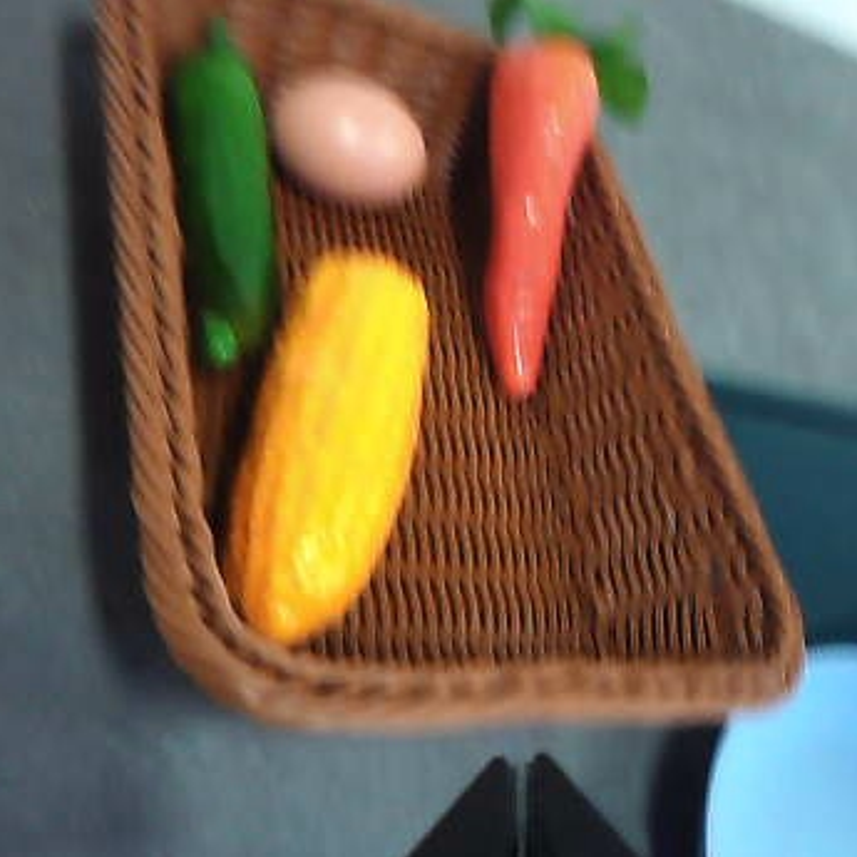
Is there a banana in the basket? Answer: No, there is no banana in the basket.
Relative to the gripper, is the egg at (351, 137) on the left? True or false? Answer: true
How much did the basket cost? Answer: Can't tell from the photo.
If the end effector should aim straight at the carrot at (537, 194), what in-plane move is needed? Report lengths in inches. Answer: 0.2 inches to the right, 1.3 inches up
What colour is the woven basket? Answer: The woven basket is brown.
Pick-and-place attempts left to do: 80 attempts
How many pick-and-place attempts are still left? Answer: There are 80 attempts left.
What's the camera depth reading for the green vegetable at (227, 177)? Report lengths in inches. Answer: 14.6 inches
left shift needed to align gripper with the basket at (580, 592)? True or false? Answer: false
